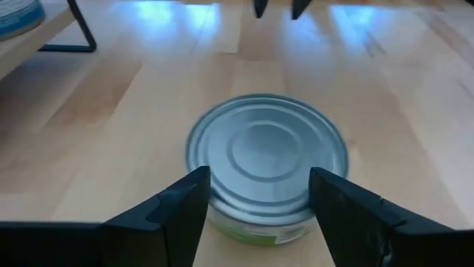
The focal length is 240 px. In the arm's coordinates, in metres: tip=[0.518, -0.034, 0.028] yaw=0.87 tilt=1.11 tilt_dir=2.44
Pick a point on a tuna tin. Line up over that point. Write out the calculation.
Tuna tin: pixel (262, 137)
Going straight down, the gripper lands at: (260, 185)
Offset right in the picture ≈ 0.002 m
Offset up in the picture ≈ 0.027 m
Picture right, in the arm's axes = (cos(yaw), sin(yaw)) = (cos(0.87), sin(0.87)) = (0.645, 0.764)
Picture up, in the arm's axes = (-sin(yaw), cos(yaw)) = (-0.764, 0.645)
Move = offset right × picture right + offset up × picture up = 0.002 × (0.645, 0.764) + 0.027 × (-0.764, 0.645) = (-0.019, 0.019) m
New position = tip + move = (0.518, -0.034) + (-0.019, 0.019) = (0.499, -0.015) m
Length of the move = √((-0.019)² + 0.019²) = 0.027 m
Lined up before the move (within 0.02 m)? 0.027 ≥ 0.02, so no
